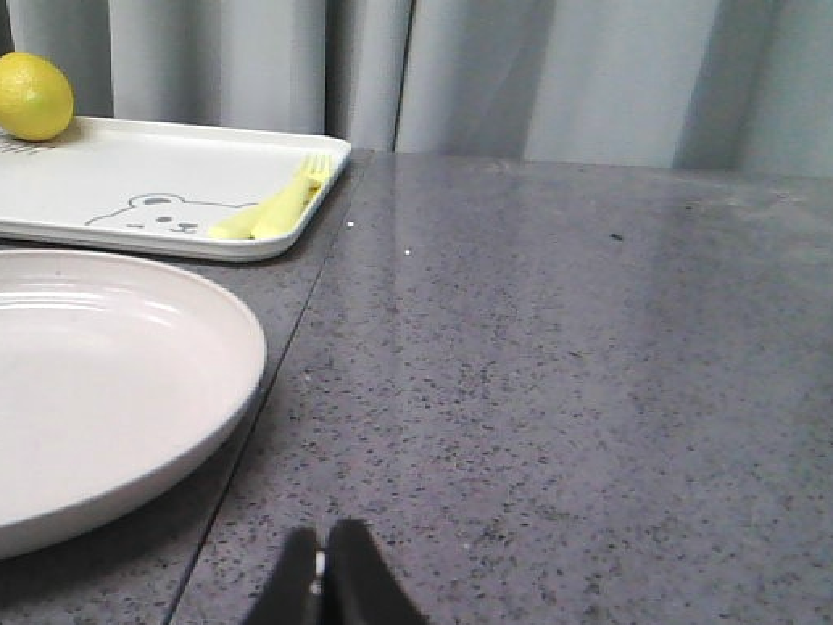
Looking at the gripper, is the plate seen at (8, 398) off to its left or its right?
left

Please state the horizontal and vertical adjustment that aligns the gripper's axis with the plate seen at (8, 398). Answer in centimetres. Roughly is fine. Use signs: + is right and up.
(-12, -4)

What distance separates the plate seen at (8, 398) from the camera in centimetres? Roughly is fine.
29

